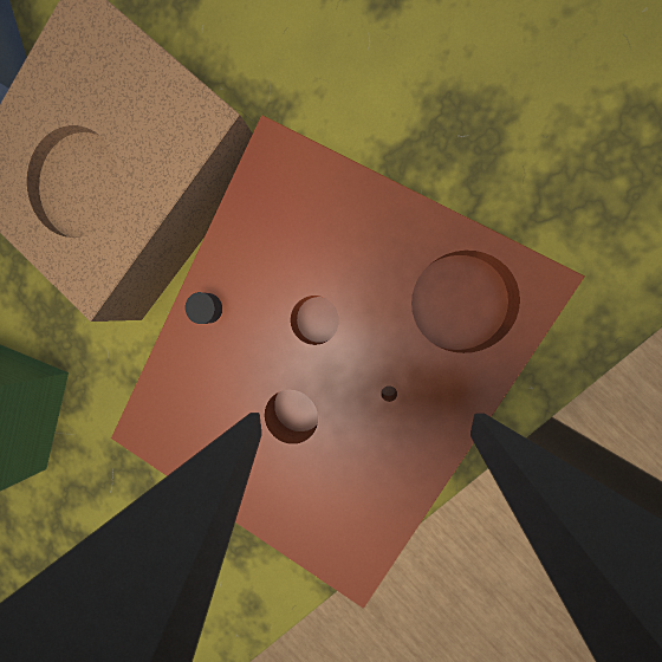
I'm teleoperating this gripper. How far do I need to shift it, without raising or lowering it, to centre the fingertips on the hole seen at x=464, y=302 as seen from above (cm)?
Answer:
5.8cm
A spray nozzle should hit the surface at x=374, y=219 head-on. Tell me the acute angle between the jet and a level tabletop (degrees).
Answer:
90 deg
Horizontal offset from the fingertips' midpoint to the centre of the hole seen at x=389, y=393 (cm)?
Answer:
1.0cm
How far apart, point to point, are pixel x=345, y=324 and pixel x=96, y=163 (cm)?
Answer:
15.0cm
